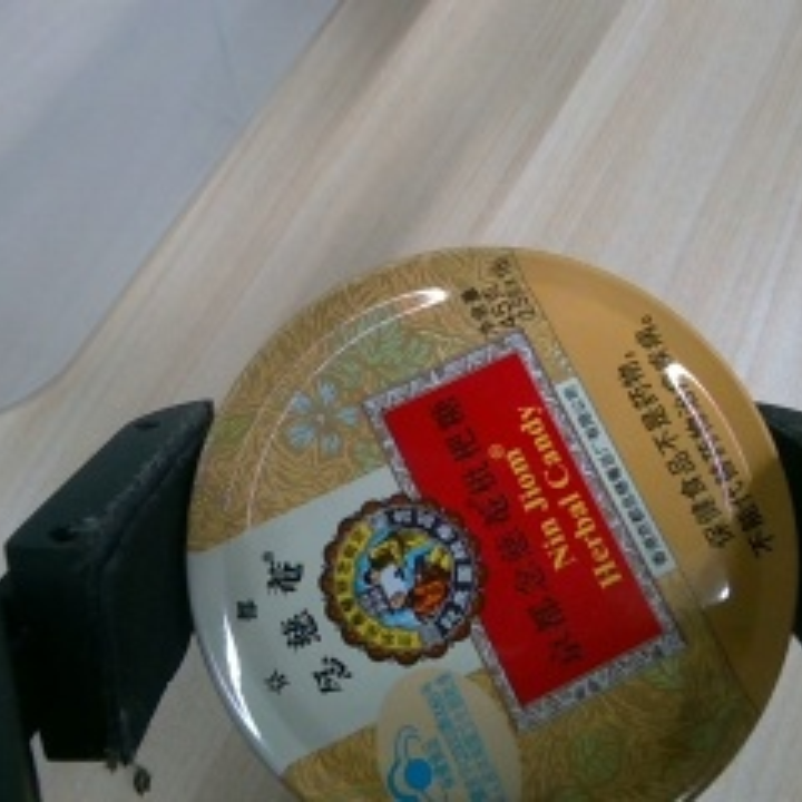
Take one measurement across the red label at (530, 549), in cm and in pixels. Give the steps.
Physical span ≈ 3.3 cm
Opposite edges: (446, 385), (593, 670)
Apparent span = sqrt((593 - 446)^2 + (670 - 385)^2) = 321 px
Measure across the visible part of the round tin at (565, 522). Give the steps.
Physical span ≈ 6.3 cm
Opposite edges: (192, 522), (790, 522)
Apparent span = 790 - 192 = 598 px
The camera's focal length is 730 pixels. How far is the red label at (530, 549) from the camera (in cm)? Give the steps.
Depth = focal length * physical span / apparent span = 730 * 3.3 / 321 = 7.5 cm
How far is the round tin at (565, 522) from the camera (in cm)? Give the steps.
Depth = focal length * physical span / apparent span = 730 * 6.3 / 598 = 7.7 cm
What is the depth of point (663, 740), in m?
0.07
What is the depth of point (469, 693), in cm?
7.3
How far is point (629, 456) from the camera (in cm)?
7.6
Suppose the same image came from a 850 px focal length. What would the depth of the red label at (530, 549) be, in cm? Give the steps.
Depth = focal length * physical span / apparent span = 850 * 3.3 / 321 = 8.7 cm
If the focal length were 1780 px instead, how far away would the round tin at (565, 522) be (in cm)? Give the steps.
Depth = focal length * physical span / apparent span = 1780 * 6.3 / 598 = 18.8 cm
